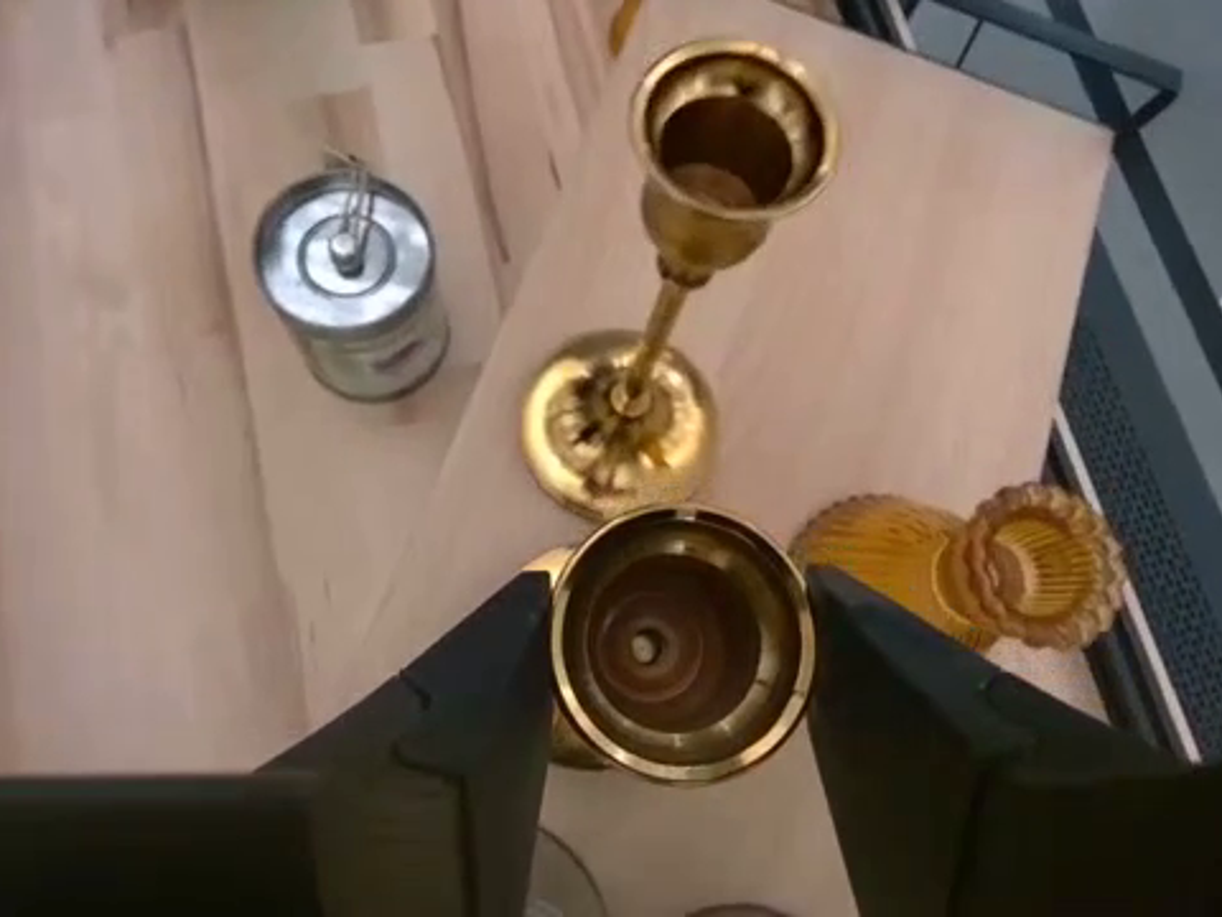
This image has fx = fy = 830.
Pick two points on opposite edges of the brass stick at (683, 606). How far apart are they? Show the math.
Real size ≈ 3.3 cm
Edge pixels: (683, 508), (683, 783)
Size in the image = 783 − 508 = 275 px
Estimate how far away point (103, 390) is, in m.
0.414
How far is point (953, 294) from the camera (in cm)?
30.7
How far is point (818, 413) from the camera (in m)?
0.290
